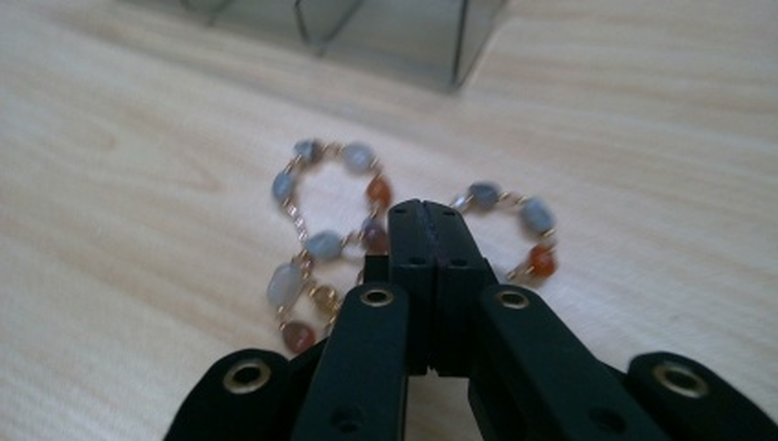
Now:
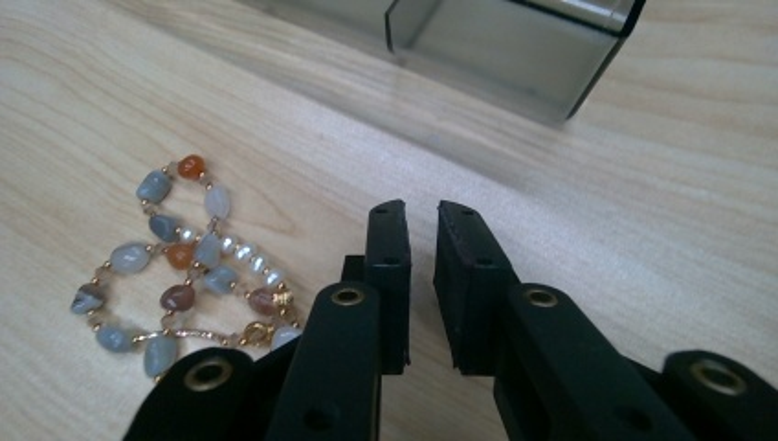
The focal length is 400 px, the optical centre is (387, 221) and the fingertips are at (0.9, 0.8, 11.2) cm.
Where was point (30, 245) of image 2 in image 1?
out of view
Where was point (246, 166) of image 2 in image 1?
[178, 138]
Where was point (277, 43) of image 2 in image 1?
[213, 49]
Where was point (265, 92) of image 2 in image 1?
[199, 84]
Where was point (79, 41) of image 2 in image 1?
[33, 52]
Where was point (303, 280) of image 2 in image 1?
[217, 230]
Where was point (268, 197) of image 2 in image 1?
[196, 161]
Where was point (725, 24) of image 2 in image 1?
[584, 20]
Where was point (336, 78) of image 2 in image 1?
[264, 71]
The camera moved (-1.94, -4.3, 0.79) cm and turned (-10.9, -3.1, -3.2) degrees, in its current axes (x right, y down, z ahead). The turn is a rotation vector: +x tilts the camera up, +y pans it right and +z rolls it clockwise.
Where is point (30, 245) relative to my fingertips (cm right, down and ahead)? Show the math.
Same point in image 1: out of view, so can't triangulate
Depth by eye ≈ 12.8 cm
Right of the camera ≈ -11.6 cm
Down from the camera ≈ 0.8 cm
Offset = (right, down, depth) - fingertips = (-11.6, 0.8, 12.8) - (0.9, 0.8, 11.2) = (-12.5, 0.0, 1.6) cm
Would the fingertips close on that exact spot? no
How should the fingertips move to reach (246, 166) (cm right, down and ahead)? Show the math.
Same point in image 1: (178, 138)
Lens distortion: small
With the camera's turn undone = (178, 138) rotated by (10.9, 3.1, 3.2) degrees = (200, 46)
Shift in y = 46 - 166 = -120 px
Pixels from centre = 46 - 221 = -175 px
Depth = (focal length * move down - pixels from centre * move ahead) / shift = (400 * (-4.3) - (-175) * 0.79) / (-120) = (-1720 - (-138.25)) / (-120) = -1581.75 / (-120) = 13.2 cm
Right of the camera = (x - centre x) * depth / focal length = (246 - 387) * 13.2 / 400 = -4.7 cm
Down from the camera = (y - centre y) * depth / focal length = (166 - 221) * 13.2 / 400 = -1.8 cm
Offset = (right, down, depth) - fingertips = (-4.7, -1.8, 13.2) - (0.9, 0.8, 11.2) = (-5.6, -2.6, 2.0) cm
Would the fingertips close on that exact spot? no
